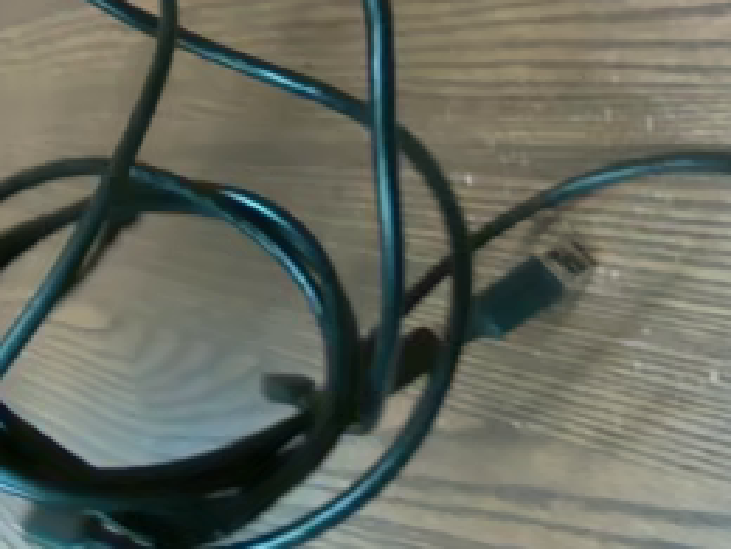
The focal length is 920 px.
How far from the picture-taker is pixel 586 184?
27.0cm

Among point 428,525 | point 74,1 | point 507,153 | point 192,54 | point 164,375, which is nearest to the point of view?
point 507,153

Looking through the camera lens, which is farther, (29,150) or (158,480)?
(29,150)

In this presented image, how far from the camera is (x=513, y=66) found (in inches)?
11.23

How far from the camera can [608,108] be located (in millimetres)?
264

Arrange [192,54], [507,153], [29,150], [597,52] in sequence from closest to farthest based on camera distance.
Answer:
[597,52]
[507,153]
[192,54]
[29,150]

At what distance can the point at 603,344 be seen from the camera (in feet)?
0.890

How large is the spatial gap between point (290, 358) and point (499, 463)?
11.0 centimetres

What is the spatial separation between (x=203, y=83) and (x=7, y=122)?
22.3 cm

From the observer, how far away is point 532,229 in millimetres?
286

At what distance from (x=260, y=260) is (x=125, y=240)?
116 mm

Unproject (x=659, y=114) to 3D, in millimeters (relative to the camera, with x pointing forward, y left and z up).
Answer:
(253, -79, 43)

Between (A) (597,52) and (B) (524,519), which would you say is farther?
(B) (524,519)

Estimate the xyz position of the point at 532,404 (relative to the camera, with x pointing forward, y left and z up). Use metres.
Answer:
(0.291, -0.052, -0.041)

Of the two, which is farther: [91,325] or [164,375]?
[91,325]

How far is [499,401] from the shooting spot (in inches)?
11.84

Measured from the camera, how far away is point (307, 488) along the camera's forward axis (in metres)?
0.376

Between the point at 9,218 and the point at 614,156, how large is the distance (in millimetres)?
428

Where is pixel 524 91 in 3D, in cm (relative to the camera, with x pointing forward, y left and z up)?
(28.3, -4.8, 5.5)

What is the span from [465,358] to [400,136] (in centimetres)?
8.0

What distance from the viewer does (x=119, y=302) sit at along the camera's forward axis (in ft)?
1.569

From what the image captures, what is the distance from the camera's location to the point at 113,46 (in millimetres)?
459

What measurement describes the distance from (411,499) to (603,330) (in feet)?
0.345
